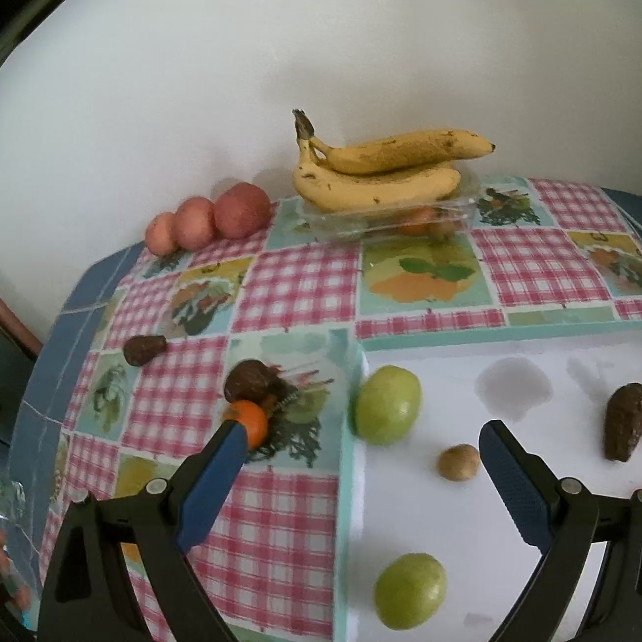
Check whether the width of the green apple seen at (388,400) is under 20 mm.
nope
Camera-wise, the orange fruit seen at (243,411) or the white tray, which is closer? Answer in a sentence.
In this photo, of the orange fruit seen at (243,411) and the white tray, the one closer to the camera is the white tray.
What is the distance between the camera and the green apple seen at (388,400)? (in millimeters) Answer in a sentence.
Relative to the camera, the green apple seen at (388,400) sits at a depth of 174 mm.
